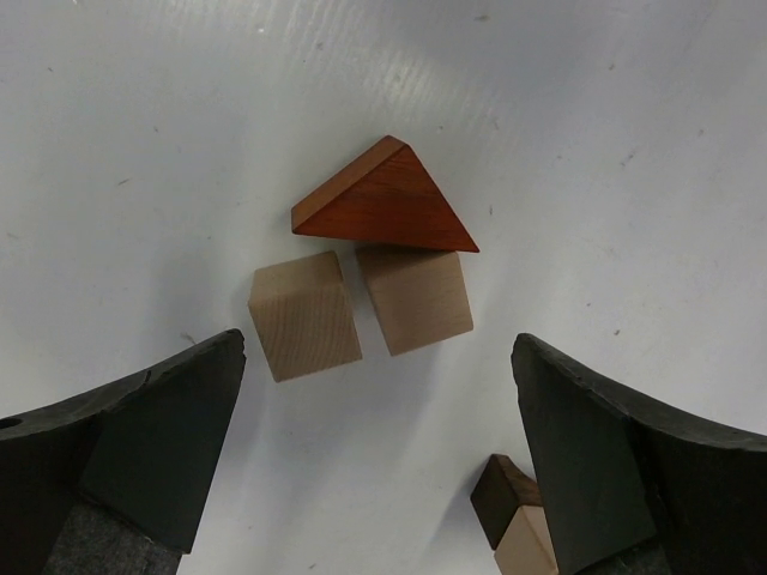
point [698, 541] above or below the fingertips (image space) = Below.
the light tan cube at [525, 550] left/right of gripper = Right.
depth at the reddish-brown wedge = 13.5 centimeters.
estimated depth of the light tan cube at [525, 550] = 18.7 centimeters.
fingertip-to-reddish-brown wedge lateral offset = Right: 0.3 centimeters.
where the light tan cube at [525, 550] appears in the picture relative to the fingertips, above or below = Below.
